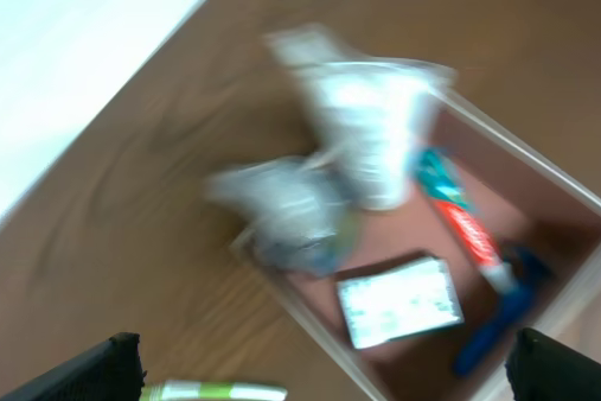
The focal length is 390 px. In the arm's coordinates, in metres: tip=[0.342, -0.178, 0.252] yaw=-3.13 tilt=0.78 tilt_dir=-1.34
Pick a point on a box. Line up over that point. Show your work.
Box: pixel (539, 211)
Spot straight below the gripper: (376, 340)
Error right in the image: about 0.136 m
Error up in the image: about 0.100 m
Image right, in the arm's axes = (cos(yaw), sin(yaw)) = (cos(-3.13), sin(-3.13)) = (-1.000, -0.012)
Image up, in the arm's axes = (-sin(yaw), cos(yaw)) = (0.012, -1.000)
Move = error right * image right + error up * image up = 0.136 * (-1.000, -0.012) + 0.100 * (0.012, -1.000) = (-0.135, -0.102) m
New position = tip + move = (0.342, -0.178) + (-0.135, -0.102) = (0.207, -0.280) m
Length of the move = sqrt((-0.135)^2 + (-0.102)^2) = 0.169 m
Already lined up (within 0.02 m)? 0.169 >= 0.02, so no
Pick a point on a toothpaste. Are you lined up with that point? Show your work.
Toothpaste: pixel (436, 172)
Spot straight below the gripper: (376, 340)
Error right in the image: about 0.060 m
Error up in the image: about 0.145 m
Image right, in the arm's axes = (cos(yaw), sin(yaw)) = (cos(-3.13), sin(-3.13)) = (-1.000, -0.012)
Image up, in the arm's axes = (-sin(yaw), cos(yaw)) = (0.012, -1.000)
Move = error right * image right + error up * image up = 0.060 * (-1.000, -0.012) + 0.145 * (0.012, -1.000) = (-0.058, -0.146) m
New position = tip + move = (0.342, -0.178) + (-0.058, -0.146) = (0.284, -0.324) m
Length of the move = sqrt((-0.058)^2 + (-0.146)^2) = 0.157 m
Lined up (within 0.02 m)? 0.157 >= 0.02, so no
